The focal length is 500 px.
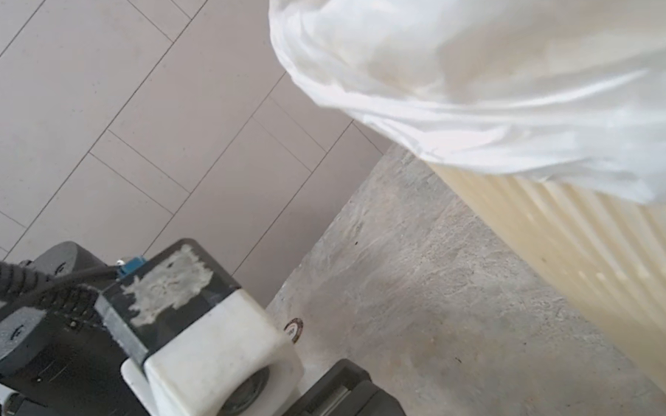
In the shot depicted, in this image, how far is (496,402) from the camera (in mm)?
370

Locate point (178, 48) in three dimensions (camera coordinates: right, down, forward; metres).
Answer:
(-0.206, -0.198, 0.699)

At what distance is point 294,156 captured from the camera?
0.785 metres

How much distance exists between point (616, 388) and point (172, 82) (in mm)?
630

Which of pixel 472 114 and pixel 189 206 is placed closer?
pixel 472 114

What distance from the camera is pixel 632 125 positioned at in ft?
0.262

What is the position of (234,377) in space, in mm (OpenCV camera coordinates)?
(-26, 43, 135)

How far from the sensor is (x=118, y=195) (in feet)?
2.406

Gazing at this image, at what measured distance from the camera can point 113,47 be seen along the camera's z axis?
0.679m

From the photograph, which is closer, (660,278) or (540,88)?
(540,88)

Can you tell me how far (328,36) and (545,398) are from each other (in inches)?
13.03

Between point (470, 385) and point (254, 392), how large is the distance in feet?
0.972

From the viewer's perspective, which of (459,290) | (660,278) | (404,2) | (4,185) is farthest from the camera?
(4,185)

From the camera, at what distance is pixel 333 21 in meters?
0.094

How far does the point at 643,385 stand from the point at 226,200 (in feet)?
2.001

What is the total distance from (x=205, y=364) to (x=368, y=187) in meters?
0.604

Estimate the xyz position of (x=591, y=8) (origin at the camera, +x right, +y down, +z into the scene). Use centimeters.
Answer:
(3.6, -2.6, 6.8)

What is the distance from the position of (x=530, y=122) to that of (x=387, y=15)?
1.27 inches

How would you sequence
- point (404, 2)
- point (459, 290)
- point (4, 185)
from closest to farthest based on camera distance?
point (404, 2) → point (459, 290) → point (4, 185)

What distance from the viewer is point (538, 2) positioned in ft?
0.219

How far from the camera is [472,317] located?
0.440 metres

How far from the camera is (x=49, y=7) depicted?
0.647 meters

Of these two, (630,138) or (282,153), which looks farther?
(282,153)
